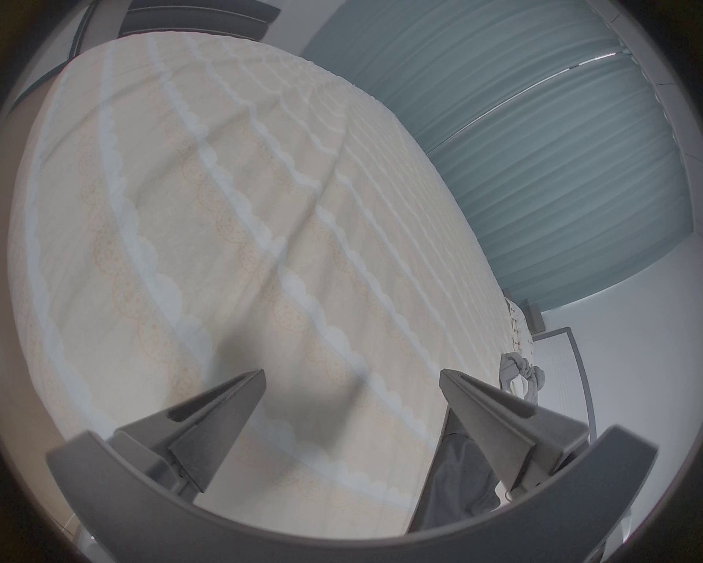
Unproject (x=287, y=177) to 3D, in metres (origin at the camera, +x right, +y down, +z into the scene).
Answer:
(-0.062, -0.101, 0.167)

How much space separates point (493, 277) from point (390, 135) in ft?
3.31

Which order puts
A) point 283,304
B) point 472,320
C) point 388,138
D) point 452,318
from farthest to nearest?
point 388,138 → point 472,320 → point 452,318 → point 283,304

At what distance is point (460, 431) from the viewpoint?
19.1 cm

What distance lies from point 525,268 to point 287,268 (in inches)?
73.89

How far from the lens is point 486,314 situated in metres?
0.54

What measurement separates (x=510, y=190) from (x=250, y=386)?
1705mm

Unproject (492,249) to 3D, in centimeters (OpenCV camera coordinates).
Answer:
(116.1, -26.1, 132.6)

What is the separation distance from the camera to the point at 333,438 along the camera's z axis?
110 millimetres

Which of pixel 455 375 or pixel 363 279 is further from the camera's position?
pixel 363 279

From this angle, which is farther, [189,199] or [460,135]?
[460,135]

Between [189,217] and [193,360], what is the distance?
90 millimetres

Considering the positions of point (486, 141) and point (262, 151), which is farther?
point (486, 141)

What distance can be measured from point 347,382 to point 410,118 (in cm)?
170.4

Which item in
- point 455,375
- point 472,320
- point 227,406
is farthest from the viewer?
point 472,320

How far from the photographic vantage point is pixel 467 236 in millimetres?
764

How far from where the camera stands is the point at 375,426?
0.448 ft

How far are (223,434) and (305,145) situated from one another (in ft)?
0.88

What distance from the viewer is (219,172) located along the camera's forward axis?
0.12m

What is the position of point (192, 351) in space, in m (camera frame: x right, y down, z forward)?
(-0.084, 0.037, 0.079)

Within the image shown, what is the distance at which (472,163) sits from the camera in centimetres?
109.8

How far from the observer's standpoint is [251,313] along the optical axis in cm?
10.8

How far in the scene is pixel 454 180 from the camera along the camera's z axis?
1.23 metres
